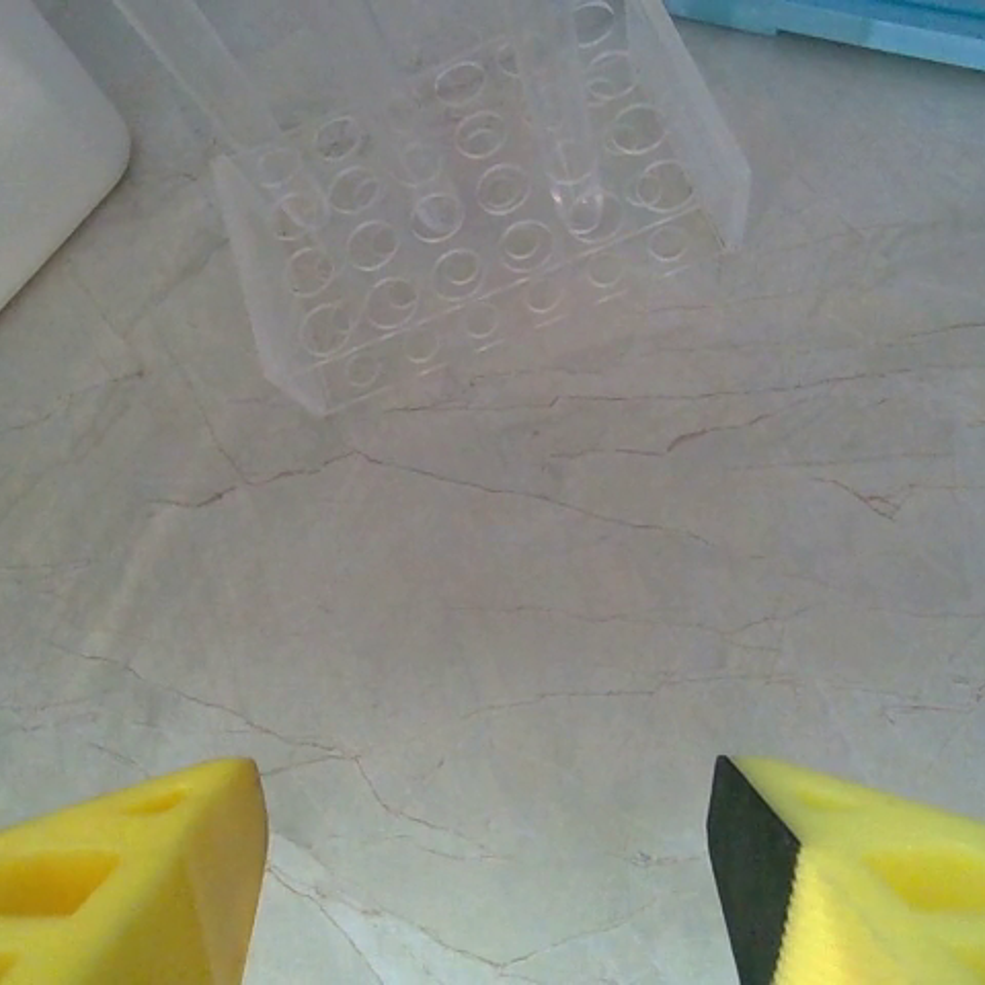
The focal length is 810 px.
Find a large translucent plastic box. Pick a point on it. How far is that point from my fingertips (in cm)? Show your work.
Where the fingertips would meet: at (487, 799), depth ~ 9.3 cm
Large translucent plastic box: at (450, 175), depth ~ 25.4 cm
Forward = object depth - fingertip depth = 25.4 - 9.3 = 16.1 cm
Right of the fingertips ~ -0.9 cm
Down from the fingertips ~ -13.6 cm
Straight-line distance = sqrt(forward**2 + right**2 + down**2) = sqrt(16.1**2 + (-0.9)**2 + (-13.6)**2) = 21.1 cm
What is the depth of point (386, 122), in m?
0.264
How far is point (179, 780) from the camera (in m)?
0.084
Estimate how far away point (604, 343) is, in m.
0.230
